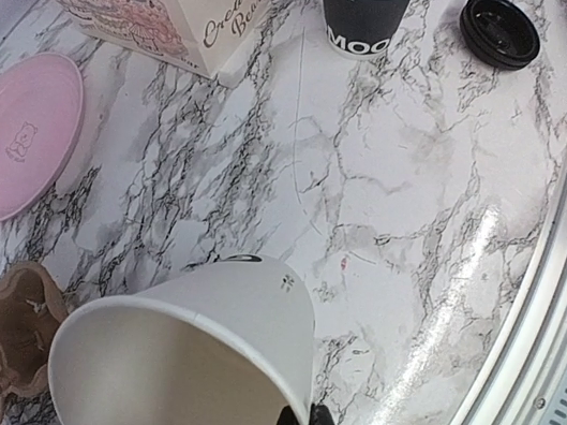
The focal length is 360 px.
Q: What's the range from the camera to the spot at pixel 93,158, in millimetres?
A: 317 mm
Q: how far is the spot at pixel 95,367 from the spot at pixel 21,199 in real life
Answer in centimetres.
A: 29.6 cm
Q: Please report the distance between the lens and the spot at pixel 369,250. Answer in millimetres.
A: 277 mm
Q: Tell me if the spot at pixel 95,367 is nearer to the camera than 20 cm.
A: yes
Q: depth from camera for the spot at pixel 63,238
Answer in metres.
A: 0.299 m
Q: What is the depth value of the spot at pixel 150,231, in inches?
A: 11.6 in
